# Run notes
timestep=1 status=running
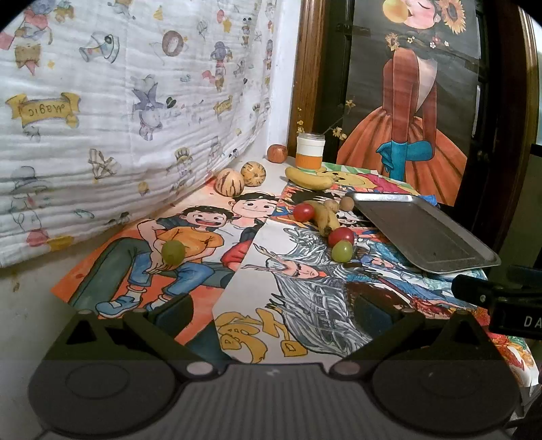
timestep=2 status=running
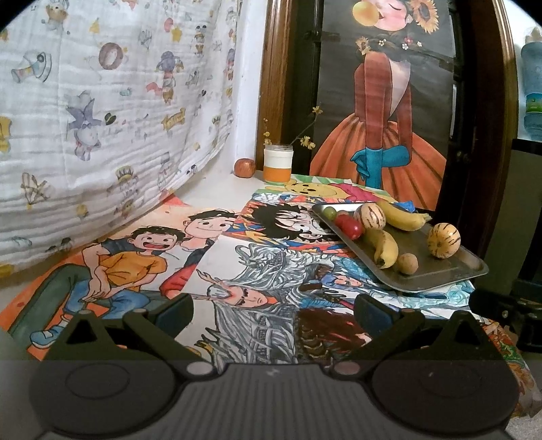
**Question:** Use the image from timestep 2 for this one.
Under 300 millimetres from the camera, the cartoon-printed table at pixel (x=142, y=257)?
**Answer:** Yes

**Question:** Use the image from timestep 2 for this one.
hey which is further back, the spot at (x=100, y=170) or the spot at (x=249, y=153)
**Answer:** spot at (x=249, y=153)

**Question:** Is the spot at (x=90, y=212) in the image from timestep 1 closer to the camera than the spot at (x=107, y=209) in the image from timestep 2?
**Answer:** Yes

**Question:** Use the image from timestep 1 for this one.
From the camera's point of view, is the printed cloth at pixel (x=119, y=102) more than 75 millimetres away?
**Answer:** Yes

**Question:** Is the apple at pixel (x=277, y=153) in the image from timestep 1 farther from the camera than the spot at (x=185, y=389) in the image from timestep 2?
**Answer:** Yes

